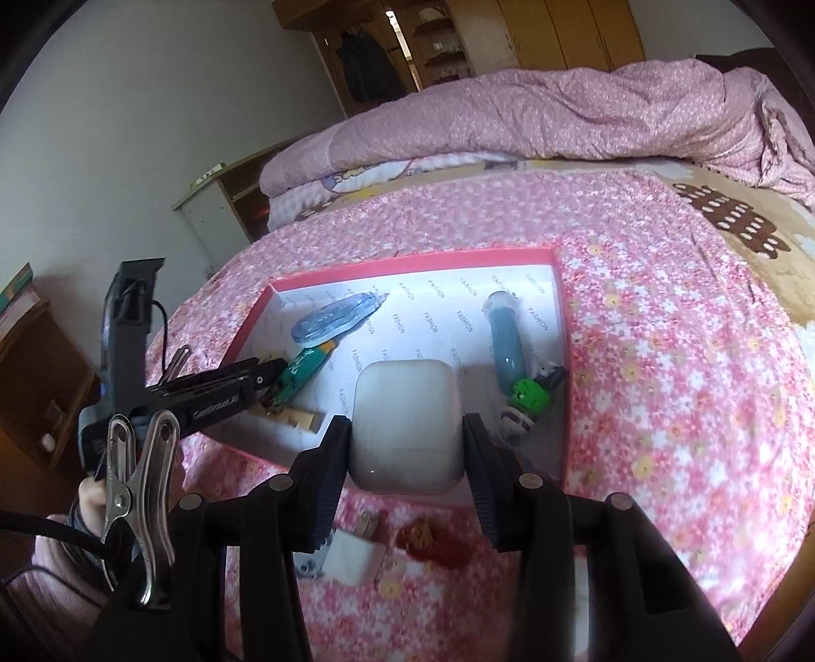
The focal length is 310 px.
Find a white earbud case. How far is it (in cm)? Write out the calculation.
Position in the image: (407, 422)
Endpoints: (352, 427), (461, 427)
Size in the image = 461 - 352 = 109 px
Actual size ~ 3.9 cm
Distance from the camera = focal length * actual size / size in the image = 310 * 3.9 / 109 = 11.1 cm
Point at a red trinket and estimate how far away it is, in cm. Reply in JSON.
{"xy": [432, 540], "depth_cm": 13.9}
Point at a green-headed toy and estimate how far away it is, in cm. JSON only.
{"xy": [530, 395], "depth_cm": 15.4}
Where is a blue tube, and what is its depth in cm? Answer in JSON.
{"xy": [507, 340], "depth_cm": 17.7}
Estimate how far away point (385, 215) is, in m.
0.463
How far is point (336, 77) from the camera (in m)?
2.398
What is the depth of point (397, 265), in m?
0.257
